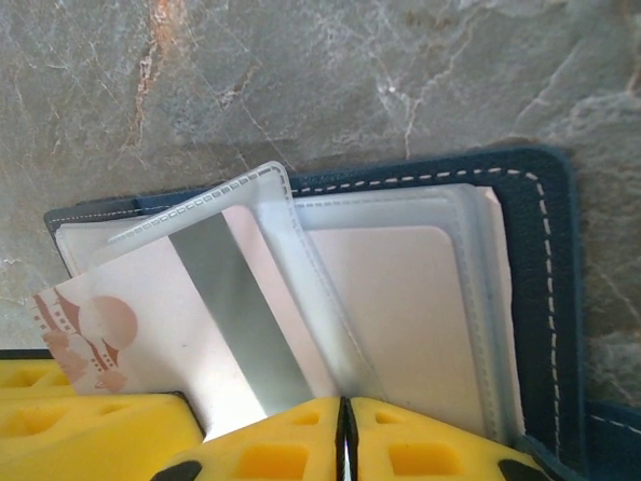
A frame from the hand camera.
Along the line the hand is pointing, how far ahead of the fingertips does the pale card at (162, 313) lie, in inches?
-> 0.5 in.
How far apart sideways are the gripper tips and the dark blue card holder at (545, 324), and in what direction?
[A] 1.2 in to the left
[B] 1.2 in to the right
-> [B]
So how far away from us is the dark blue card holder at (545, 324) in this picture?
[A] 2.6 in
[B] 9.5 in
[C] 18.4 in
[D] 4.9 in
-> [A]
Would you say the pale card at (162, 313) is left or right of the gripper?
[A] right
[B] left
-> [B]
What's the vertical misalignment between the gripper heading and the dark blue card holder at (545, 324), seen in the wrist cam?
[A] 1.4 in down
[B] 1.4 in up
-> [B]
